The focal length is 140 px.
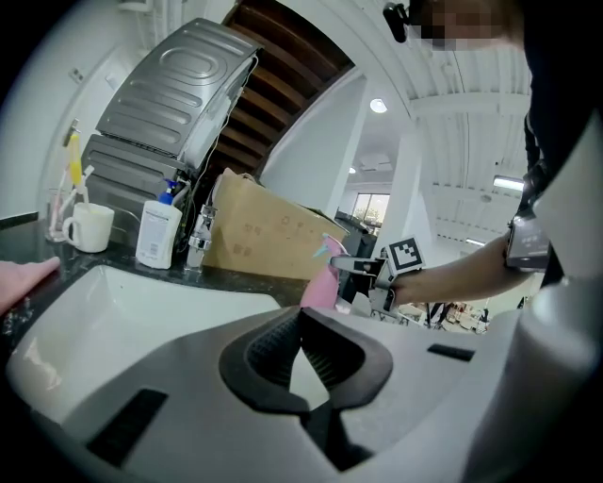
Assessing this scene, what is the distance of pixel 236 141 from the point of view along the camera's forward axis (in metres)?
1.546

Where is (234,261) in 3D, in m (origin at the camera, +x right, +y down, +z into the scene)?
(-0.215, 0.071, 0.429)

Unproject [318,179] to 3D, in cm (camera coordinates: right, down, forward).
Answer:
(13.3, -44.9, 100.8)

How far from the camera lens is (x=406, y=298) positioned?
0.232m

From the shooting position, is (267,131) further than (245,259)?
Yes

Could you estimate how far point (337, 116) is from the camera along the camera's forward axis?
3.371ft

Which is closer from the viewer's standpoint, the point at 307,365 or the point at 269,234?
the point at 307,365

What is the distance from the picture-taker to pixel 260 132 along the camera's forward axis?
4.884ft

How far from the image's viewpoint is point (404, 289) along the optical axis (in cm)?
23.4

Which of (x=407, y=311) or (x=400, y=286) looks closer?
(x=400, y=286)

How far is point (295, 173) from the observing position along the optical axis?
4.333 ft

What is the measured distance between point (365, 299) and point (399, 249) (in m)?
0.743

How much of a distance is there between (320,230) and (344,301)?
291 mm

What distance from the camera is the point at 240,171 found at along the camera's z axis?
2.036 metres

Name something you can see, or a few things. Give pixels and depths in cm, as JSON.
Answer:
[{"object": "spray bottle", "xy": [320, 280], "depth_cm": 33.2}]

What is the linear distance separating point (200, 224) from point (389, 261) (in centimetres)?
42.4

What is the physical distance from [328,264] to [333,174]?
0.765m

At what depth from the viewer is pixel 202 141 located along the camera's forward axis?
488 mm
